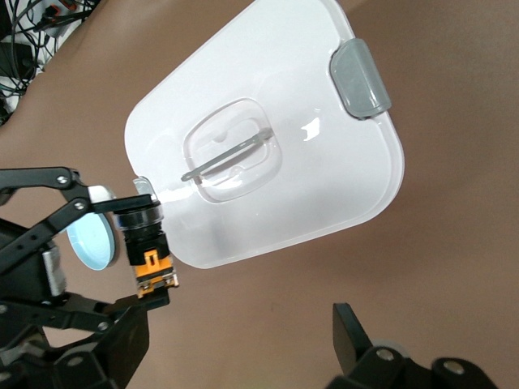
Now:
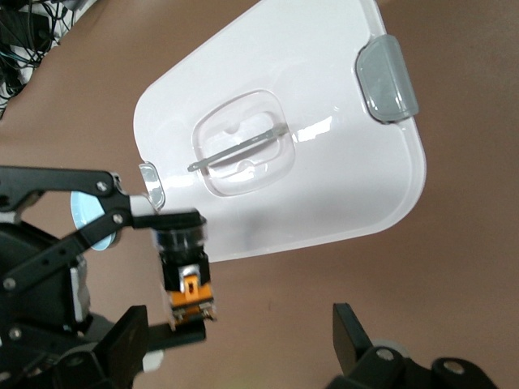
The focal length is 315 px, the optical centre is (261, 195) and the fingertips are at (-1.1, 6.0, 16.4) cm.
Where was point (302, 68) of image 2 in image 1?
[281, 75]
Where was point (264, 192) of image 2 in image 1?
[256, 195]
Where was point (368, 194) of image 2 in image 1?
[352, 188]
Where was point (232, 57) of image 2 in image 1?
[215, 70]
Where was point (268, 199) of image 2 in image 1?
[260, 202]
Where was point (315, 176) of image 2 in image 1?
[302, 175]
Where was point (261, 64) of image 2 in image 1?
[243, 74]
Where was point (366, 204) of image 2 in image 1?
[350, 198]
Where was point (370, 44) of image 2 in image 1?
[340, 48]
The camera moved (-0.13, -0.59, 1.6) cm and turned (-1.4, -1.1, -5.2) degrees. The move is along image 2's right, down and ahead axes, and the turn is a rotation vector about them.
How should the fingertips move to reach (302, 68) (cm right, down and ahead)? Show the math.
Same point in image 1: (281, 75)
Lens distortion: small
Without the rotation = (281, 75) rotated by (1.4, 1.1, 5.2) degrees = (299, 69)
Disparity in x = 299 - 302 = -3 px, too small to triangulate
Depth ~ 28.2 cm
Right of the camera = (x - centre x) * depth / focal length = (302 - 261) * 28.2 / 315 = 3.7 cm
Down from the camera = (y - centre y) * depth / focal length = (68 - 195) * 28.2 / 315 = -11.4 cm
Offset = (right, down, depth) - fingertips = (3.7, -11.4, 28.2) - (-1.1, 6.0, 16.4) = (4.8, -17.4, 11.8) cm
Between the fingers? no
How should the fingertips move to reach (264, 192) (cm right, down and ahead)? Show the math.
Same point in image 1: (256, 195)
Lens distortion: small
Without the rotation = (256, 195) rotated by (1.4, 1.1, 5.2) degrees = (262, 187)
Disparity in y = 187 - 192 = -5 px, too small to triangulate
Depth ~ 33.2 cm
Right of the camera = (x - centre x) * depth / focal length = (264 - 261) * 33.2 / 315 = 0.3 cm
Down from the camera = (y - centre y) * depth / focal length = (192 - 195) * 33.2 / 315 = -0.3 cm
Offset = (right, down, depth) - fingertips = (0.3, -0.3, 33.2) - (-1.1, 6.0, 16.4) = (1.4, -6.3, 16.8) cm
Between the fingers? no
